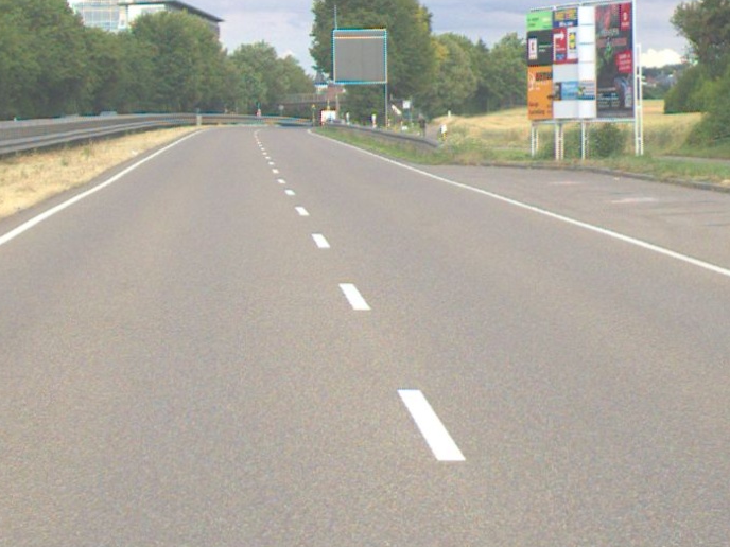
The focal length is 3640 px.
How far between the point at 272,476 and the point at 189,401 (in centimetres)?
372

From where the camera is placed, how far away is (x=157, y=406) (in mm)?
18717

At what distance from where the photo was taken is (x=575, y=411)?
61.0ft

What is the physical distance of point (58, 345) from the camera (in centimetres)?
2315

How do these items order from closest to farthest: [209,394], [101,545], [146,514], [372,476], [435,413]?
[101,545] < [146,514] < [372,476] < [435,413] < [209,394]

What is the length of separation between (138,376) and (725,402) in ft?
11.2

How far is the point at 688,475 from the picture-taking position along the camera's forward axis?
1535 centimetres

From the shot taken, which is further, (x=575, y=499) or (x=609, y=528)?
(x=575, y=499)

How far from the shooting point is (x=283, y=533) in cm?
1315

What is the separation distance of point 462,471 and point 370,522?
1897mm

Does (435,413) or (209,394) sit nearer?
(435,413)

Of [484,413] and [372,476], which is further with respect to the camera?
[484,413]

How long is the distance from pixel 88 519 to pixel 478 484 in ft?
6.92

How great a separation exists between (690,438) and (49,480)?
3.42 metres

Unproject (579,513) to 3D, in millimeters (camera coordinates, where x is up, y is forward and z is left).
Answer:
(-904, 13823, -813)

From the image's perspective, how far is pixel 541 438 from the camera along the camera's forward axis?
55.8ft

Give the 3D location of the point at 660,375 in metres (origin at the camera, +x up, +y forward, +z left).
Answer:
(-0.58, 20.91, -1.70)

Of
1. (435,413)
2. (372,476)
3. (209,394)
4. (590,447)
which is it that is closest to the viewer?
(372,476)

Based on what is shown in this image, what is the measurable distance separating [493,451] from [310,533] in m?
3.21

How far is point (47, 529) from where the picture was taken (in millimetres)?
13163

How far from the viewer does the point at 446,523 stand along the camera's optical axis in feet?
44.4

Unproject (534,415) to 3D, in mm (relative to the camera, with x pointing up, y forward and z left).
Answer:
(-707, 18374, -852)

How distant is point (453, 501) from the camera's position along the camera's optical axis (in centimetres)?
1424
